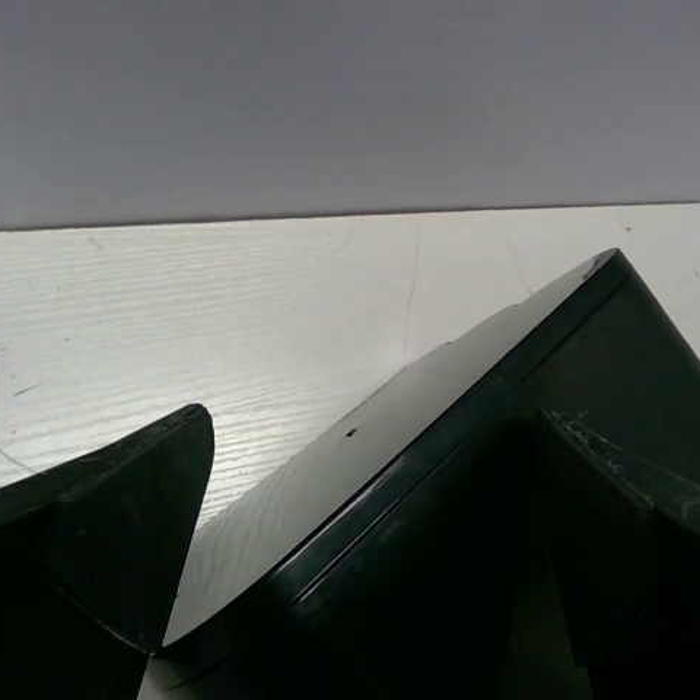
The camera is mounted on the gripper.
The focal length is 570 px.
> Is the box at pixel <518, 438> within a radius of 9.5 centimeters around the gripper fingertips?
[A] No
[B] Yes
[B] Yes
